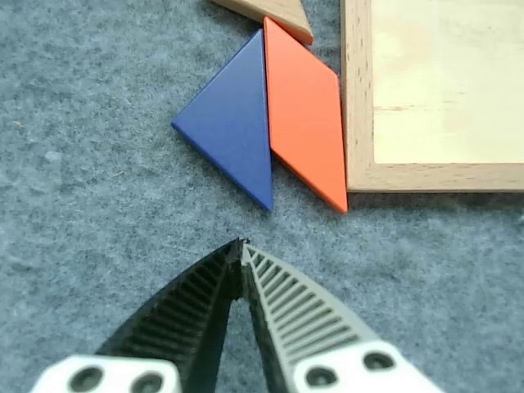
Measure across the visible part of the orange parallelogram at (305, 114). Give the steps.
True span: about 2.5 cm
Edge pixels: (268, 117), (340, 112)
Apparent span = sqrt((340 - 268)^2 + (117 - 112)^2) = 72 px
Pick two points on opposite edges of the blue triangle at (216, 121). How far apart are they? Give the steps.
True span: about 3.3 cm
Edge pixels: (172, 124), (267, 119)
Apparent span = sqrt((267 - 172)^2 + (124 - 119)^2) = 95 px
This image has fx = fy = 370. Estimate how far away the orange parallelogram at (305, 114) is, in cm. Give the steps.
Distance from the camera = focal length * true span / apparent span = 370 * 2.5 / 72 = 12.8 cm
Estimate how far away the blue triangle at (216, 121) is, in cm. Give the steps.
Distance from the camera = focal length * true span / apparent span = 370 * 3.3 / 95 = 12.9 cm
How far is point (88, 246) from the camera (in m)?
0.134
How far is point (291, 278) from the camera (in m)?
0.102
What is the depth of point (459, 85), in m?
0.133
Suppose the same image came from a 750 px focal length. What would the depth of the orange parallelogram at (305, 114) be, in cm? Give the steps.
Distance from the camera = focal length * true span / apparent span = 750 * 2.5 / 72 = 26.0 cm
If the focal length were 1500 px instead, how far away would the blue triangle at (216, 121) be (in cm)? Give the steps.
Distance from the camera = focal length * true span / apparent span = 1500 * 3.3 / 95 = 52.1 cm
